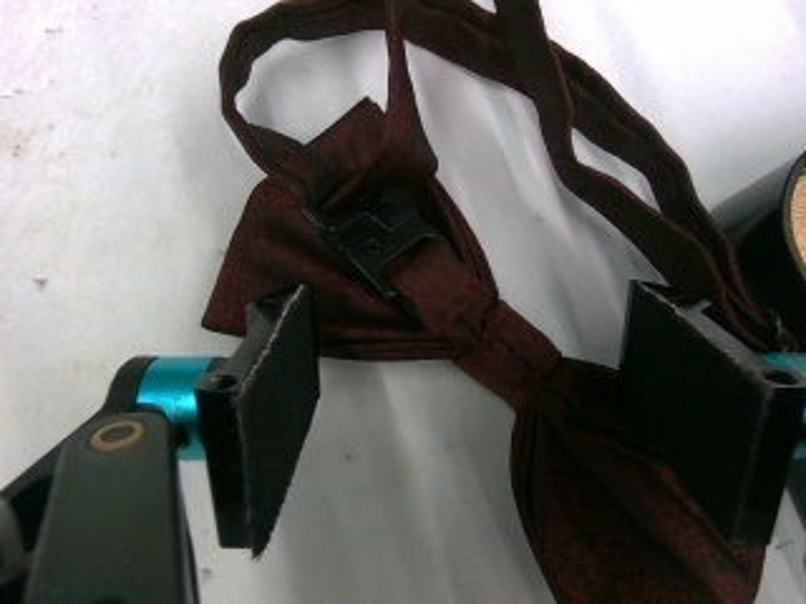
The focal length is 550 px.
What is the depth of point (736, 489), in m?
0.064
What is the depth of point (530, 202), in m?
0.125
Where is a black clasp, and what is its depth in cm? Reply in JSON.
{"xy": [374, 232], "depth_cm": 9.5}
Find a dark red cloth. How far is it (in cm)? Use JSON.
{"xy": [625, 542], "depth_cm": 8.6}
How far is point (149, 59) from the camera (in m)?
0.125
